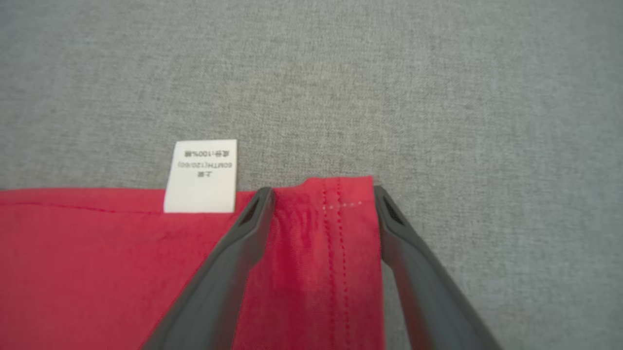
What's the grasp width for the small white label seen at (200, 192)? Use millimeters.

Close to 25 mm.

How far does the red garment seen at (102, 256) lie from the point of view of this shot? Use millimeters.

Approximately 89 mm.

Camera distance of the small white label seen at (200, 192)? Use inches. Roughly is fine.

It's 3 in away.

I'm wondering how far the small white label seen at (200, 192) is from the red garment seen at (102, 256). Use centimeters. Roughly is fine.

It's about 5 cm.

